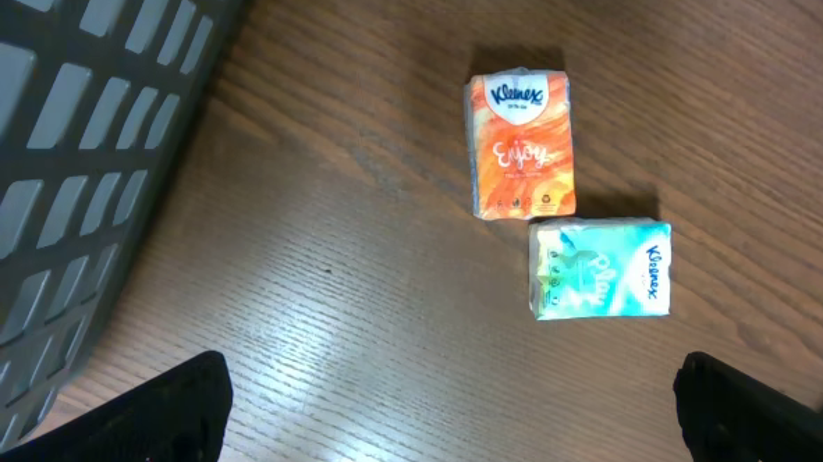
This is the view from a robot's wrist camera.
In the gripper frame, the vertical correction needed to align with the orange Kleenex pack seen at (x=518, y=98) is 2.7cm up.
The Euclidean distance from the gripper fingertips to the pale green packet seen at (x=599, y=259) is 16.3cm.
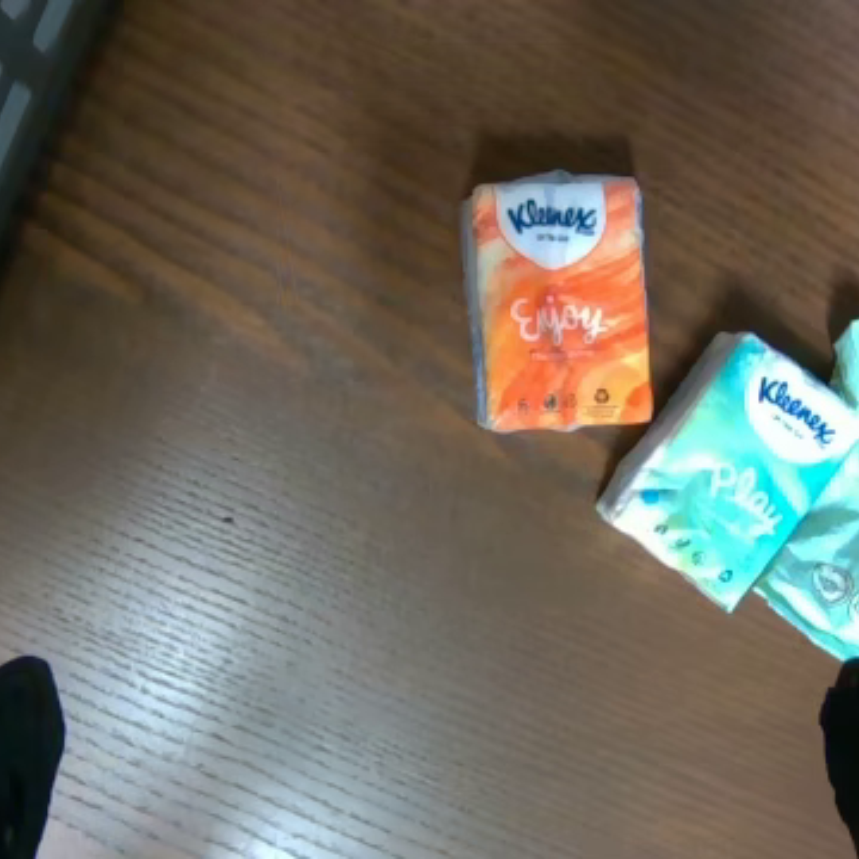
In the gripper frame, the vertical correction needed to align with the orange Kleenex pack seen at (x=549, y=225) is 2.6cm up.
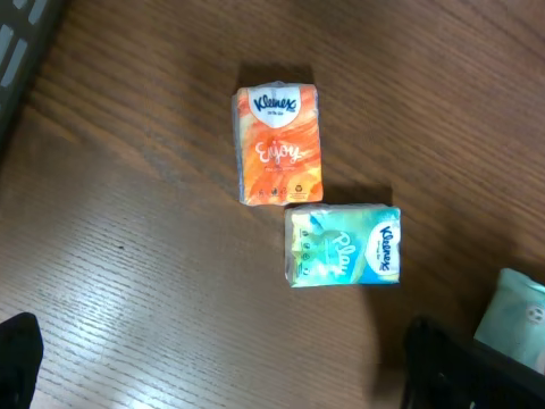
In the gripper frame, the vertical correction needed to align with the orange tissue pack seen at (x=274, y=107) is 2.6cm up.
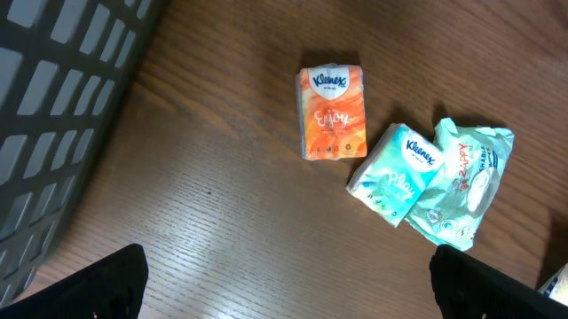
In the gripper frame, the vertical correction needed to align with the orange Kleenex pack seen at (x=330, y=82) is 2.7cm up.
